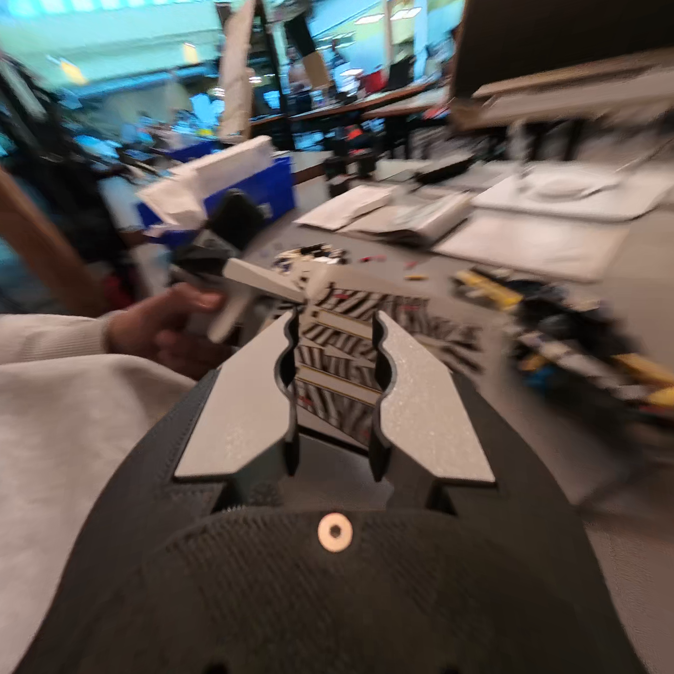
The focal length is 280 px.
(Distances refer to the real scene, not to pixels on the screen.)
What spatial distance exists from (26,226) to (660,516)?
216.5 centimetres

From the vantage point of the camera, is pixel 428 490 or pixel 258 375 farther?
pixel 258 375

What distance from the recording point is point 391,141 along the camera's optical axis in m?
2.489

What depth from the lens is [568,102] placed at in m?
0.331

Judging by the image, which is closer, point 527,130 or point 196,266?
point 196,266

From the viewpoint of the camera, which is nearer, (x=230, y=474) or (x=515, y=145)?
(x=230, y=474)

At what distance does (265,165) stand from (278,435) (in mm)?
703

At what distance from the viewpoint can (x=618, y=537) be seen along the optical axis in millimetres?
141

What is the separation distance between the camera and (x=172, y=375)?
18.5cm

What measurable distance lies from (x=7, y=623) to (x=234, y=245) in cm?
26.9

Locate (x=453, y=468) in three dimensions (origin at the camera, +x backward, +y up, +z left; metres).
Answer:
(-0.064, -0.030, -0.026)

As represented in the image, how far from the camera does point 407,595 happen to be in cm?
4.3

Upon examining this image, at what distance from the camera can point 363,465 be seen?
0.194 m

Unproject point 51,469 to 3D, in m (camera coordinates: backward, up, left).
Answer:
(-0.123, -0.058, 0.124)

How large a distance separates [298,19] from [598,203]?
291.3 cm

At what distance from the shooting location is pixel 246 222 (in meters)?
0.283

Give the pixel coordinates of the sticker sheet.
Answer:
[364, 350]

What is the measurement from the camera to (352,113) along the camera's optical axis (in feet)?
7.457
